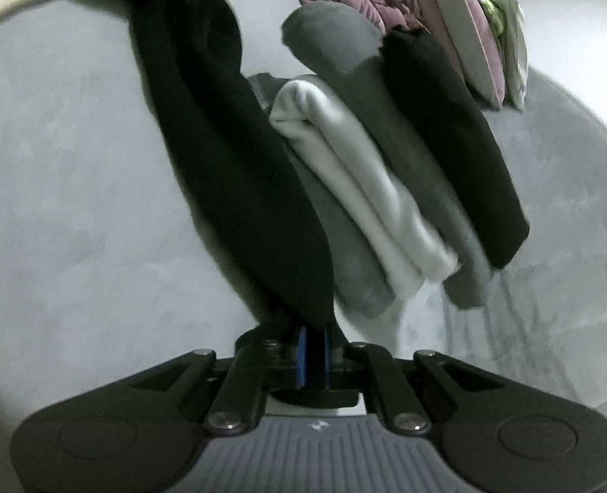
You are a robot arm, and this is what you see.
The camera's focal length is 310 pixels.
Operator: What's the spatial distance between the black sleeve @ [231, 155] and the surface at [567, 188], in metres?
Robot: 0.684 metres
Operator: Find the distance between the surface at [435, 102] and the camera. Give it in metres.
Robot: 0.136 metres
Operator: Check which of the surface at [483, 43] and the surface at [476, 281] is farther from the camera.
Robot: The surface at [483, 43]
Operator: what is the distance from camera to the surface at [394, 339] minus the distance to the surface at [168, 349]
Give it in metres.
Robot: 0.176 metres
Operator: The black sleeve @ [231, 155]: more than 0.2 metres from the lens or not?
Robot: No
Operator: i need the depth for the surface at [567, 188]
Give it in metres.
Robot: 0.483 metres
